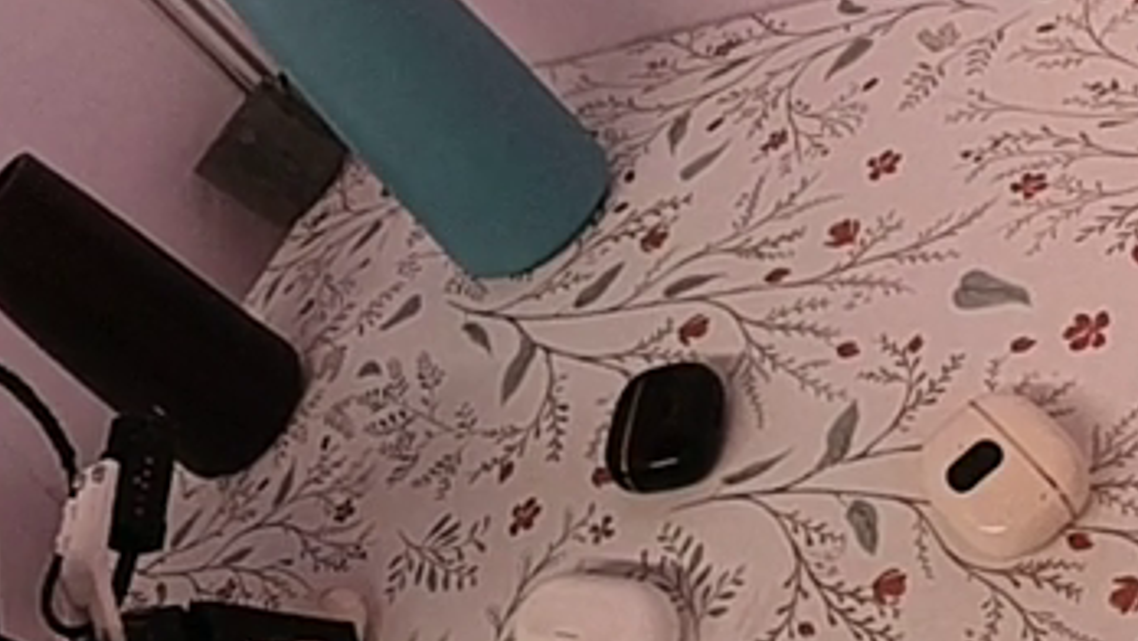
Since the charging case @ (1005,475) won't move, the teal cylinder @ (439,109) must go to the right in the image to meet it.
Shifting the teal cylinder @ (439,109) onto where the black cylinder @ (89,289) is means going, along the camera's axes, 20.1 centimetres left, 6.9 centimetres down and 4.1 centimetres forward.
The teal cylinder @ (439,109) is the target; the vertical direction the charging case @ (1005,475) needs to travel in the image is up.
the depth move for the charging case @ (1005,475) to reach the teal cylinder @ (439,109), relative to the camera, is farther
